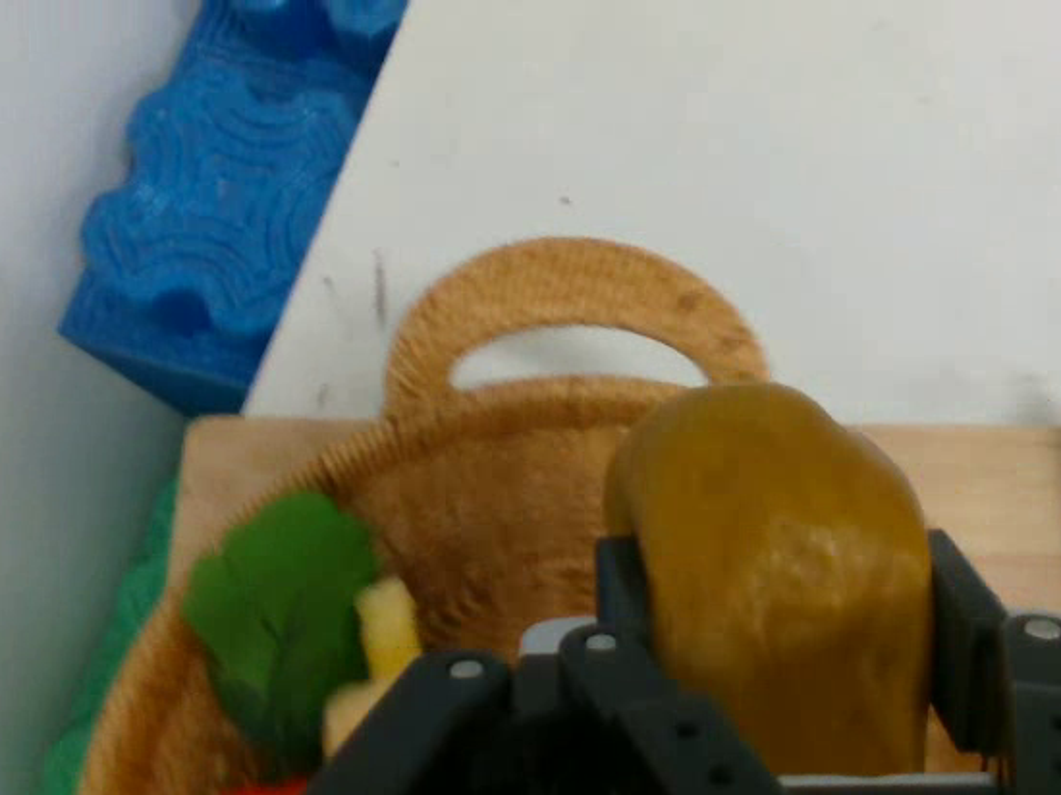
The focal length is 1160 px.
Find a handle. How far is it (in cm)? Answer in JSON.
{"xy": [543, 280], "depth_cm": 29.8}
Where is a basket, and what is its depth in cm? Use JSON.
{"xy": [475, 483], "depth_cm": 35.3}
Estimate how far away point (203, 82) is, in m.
0.53
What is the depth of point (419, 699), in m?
0.13
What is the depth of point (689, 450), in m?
0.18
